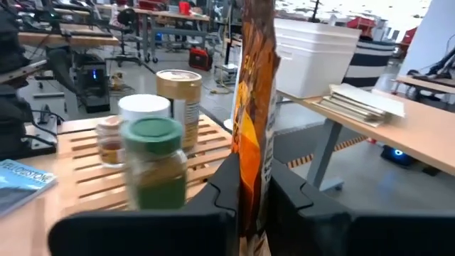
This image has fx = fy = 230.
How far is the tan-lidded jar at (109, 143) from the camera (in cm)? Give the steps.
Physical span ≈ 6.2 cm
Endpoints: (107, 118), (112, 167)
Span in the image = √((112 − 107)² + (167 − 118)²) = 49 px
Distance from the camera = focal length × physical span ÷ span in the image = 230 × 6.2 ÷ 49 = 29.1 cm
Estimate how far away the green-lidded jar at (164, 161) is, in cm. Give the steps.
Physical span ≈ 4.3 cm
Endpoints: (127, 166), (186, 159)
Span in the image = √((186 − 127)² + (166 − 159)²) = 59 px
Distance from the camera = focal length × physical span ÷ span in the image = 230 × 4.3 ÷ 59 = 16.8 cm
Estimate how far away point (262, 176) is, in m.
0.078
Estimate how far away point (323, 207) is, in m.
0.059
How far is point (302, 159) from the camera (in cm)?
204.4
